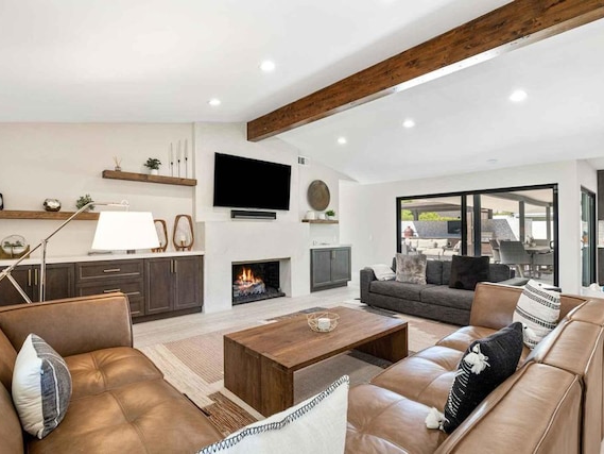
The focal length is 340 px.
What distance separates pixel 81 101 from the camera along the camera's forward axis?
3.60m

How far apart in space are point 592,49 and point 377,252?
532cm

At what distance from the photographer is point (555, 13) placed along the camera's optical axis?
7.55 ft

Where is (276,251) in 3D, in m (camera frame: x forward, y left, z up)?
(5.85, 0.43, -0.42)

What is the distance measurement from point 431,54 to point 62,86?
10.9ft

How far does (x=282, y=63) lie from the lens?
3246 mm

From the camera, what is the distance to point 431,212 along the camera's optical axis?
7.06 metres

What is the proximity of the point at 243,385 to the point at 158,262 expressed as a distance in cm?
265

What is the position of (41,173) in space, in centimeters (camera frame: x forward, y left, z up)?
(417, 314, 64)

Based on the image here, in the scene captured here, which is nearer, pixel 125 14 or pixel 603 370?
pixel 603 370

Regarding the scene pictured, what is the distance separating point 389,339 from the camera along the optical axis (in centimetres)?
304

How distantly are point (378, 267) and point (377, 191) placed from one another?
9.72 ft

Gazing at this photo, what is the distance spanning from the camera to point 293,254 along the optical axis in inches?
239

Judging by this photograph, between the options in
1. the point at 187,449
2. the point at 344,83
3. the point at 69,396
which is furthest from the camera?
the point at 344,83

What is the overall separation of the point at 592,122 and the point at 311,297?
182 inches

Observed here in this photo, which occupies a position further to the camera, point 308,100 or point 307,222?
point 307,222

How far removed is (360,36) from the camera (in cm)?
285

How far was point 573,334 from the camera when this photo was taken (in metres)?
1.45

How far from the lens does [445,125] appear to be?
4.76m

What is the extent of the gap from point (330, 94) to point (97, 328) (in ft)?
10.6

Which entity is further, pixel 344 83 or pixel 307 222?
pixel 307 222

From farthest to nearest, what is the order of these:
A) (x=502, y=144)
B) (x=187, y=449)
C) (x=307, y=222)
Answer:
(x=307, y=222) > (x=502, y=144) > (x=187, y=449)

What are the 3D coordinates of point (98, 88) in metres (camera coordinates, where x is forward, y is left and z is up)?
(3.32, 1.96, 1.33)
